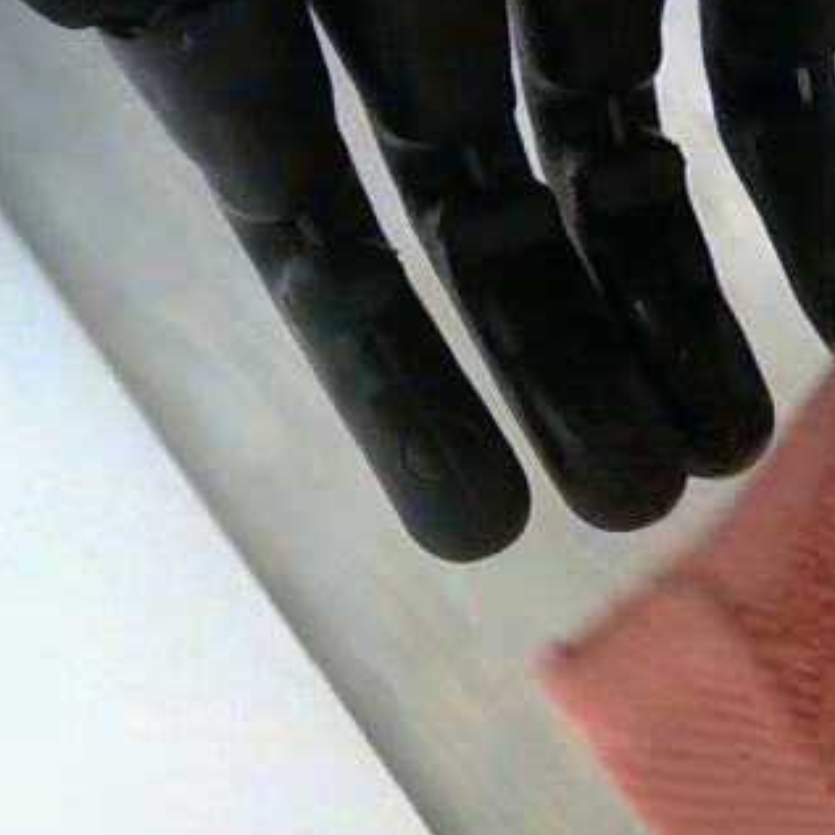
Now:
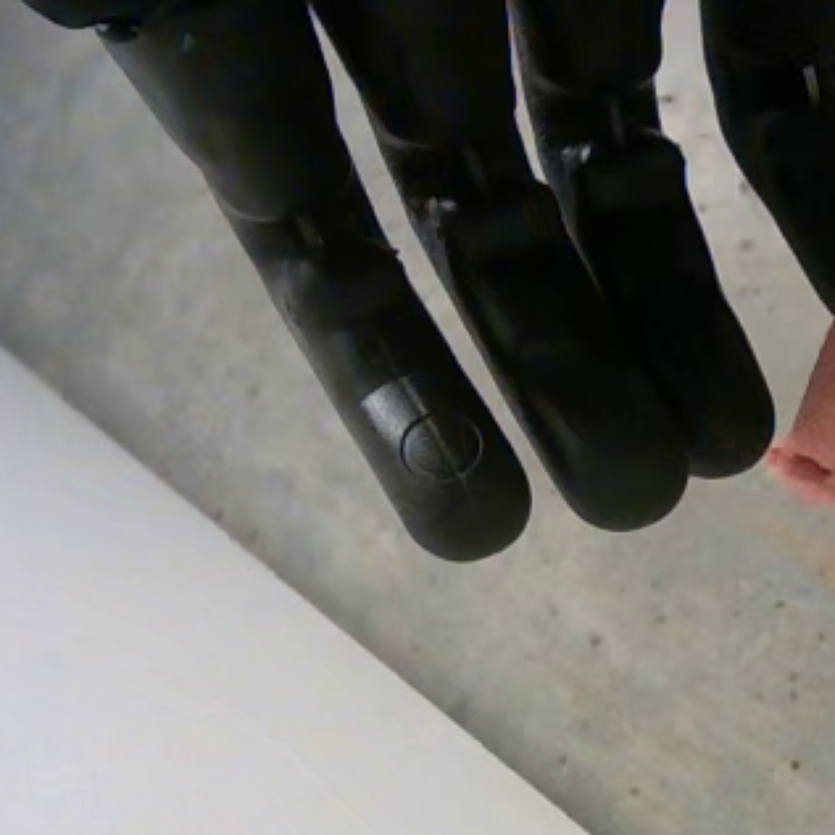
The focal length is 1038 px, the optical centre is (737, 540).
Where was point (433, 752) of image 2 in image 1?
[248, 633]
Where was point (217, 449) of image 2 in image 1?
[130, 292]
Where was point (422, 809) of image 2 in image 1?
[218, 683]
